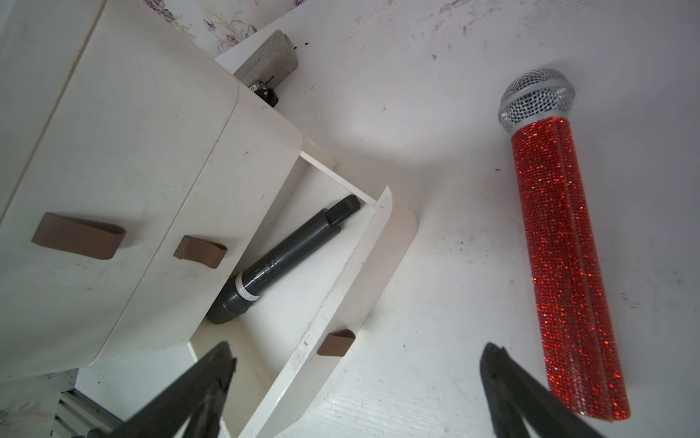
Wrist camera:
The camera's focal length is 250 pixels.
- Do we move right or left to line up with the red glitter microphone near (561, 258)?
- I'm going with right.
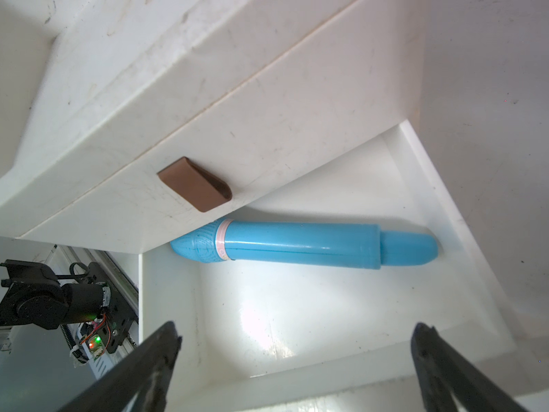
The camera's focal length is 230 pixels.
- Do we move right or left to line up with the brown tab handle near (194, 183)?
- I'm going with left.
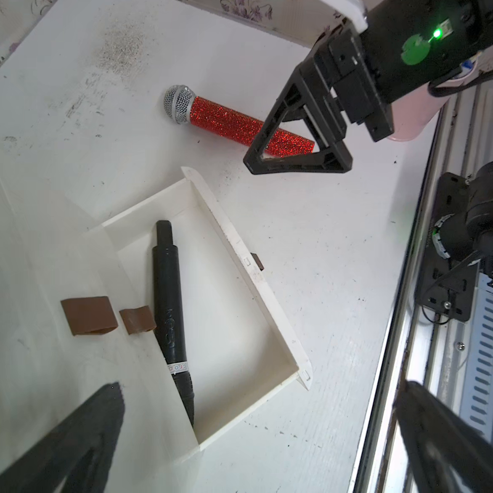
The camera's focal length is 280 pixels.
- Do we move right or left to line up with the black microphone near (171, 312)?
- I'm going with left.
